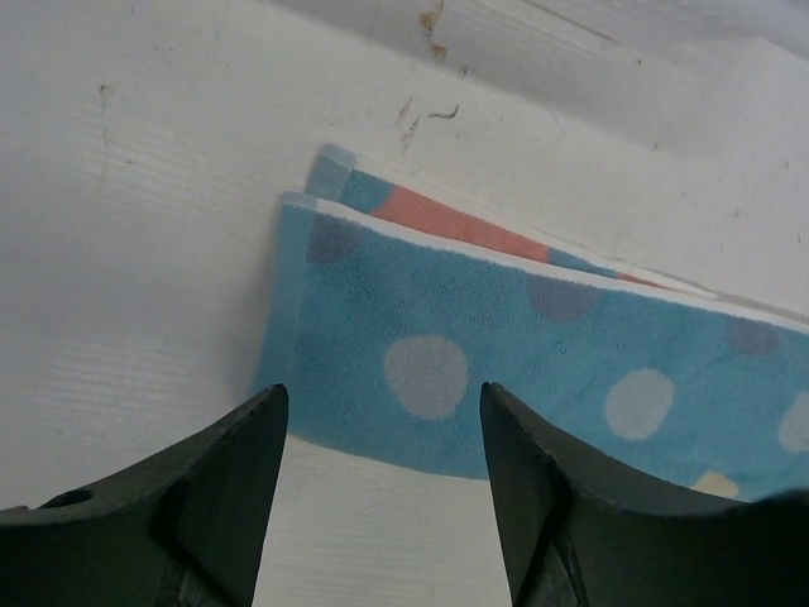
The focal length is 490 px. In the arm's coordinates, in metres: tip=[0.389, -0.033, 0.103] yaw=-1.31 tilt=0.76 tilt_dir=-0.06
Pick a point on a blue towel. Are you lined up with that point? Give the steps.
Blue towel: pixel (395, 319)
Where the gripper would land if it went straight down: (338, 335)
Gap right in the picture ≈ 0.028 m
Gap up in the picture ≈ 0.007 m
Picture right, in the arm's axes = (cos(yaw), sin(yaw)) = (cos(-1.31), sin(-1.31)) = (0.258, -0.966)
Picture up, in the arm's axes = (-sin(yaw), cos(yaw)) = (0.966, 0.258)
Move = gap right * picture right + gap up * picture up = 0.028 * (0.258, -0.966) + 0.007 * (0.966, 0.258) = (0.014, -0.025) m
Goal = tip + move = (0.389, -0.033) + (0.014, -0.025) = (0.403, -0.058) m
Length of the move = sqrt(0.014^2 + (-0.025)^2) = 0.029 m
Lined up (within 0.02 m)? 0.029 >= 0.02, so no
